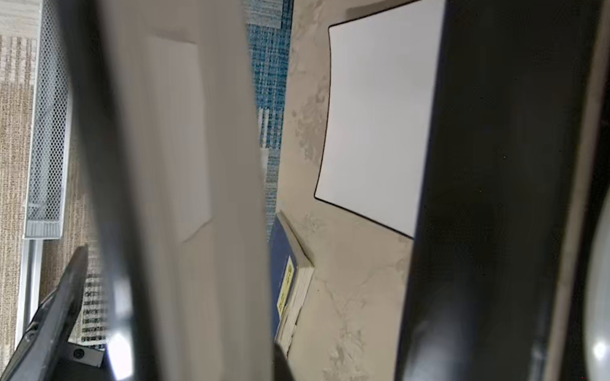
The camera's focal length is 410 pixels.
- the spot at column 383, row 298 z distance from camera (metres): 0.49
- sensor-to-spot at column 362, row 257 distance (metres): 0.52
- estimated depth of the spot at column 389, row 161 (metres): 0.47
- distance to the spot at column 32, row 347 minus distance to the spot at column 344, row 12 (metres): -0.41
